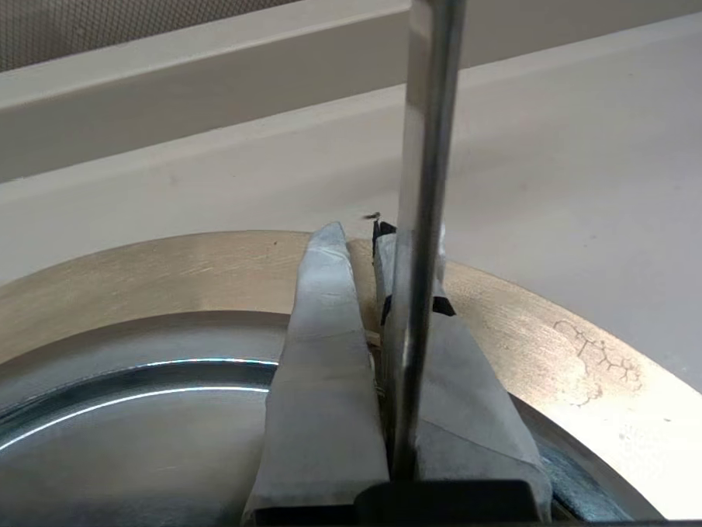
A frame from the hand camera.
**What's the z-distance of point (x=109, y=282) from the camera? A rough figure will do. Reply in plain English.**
From the viewpoint of this photo, point (x=109, y=282) is 5 inches away.

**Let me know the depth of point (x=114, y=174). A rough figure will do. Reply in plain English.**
Point (x=114, y=174) sits 6 inches from the camera.

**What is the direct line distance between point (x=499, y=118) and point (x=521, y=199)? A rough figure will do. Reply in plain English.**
Point (x=499, y=118) and point (x=521, y=199) are 1 inch apart.

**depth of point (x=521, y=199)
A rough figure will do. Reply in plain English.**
Measured from the camera, point (x=521, y=199) is 6 inches away.

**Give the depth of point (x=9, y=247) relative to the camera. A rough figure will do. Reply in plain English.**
The depth at point (x=9, y=247) is 5 inches.

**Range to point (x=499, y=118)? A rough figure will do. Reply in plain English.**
The distance from the camera to point (x=499, y=118) comes out to 6 inches.

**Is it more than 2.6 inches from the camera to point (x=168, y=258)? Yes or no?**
Yes

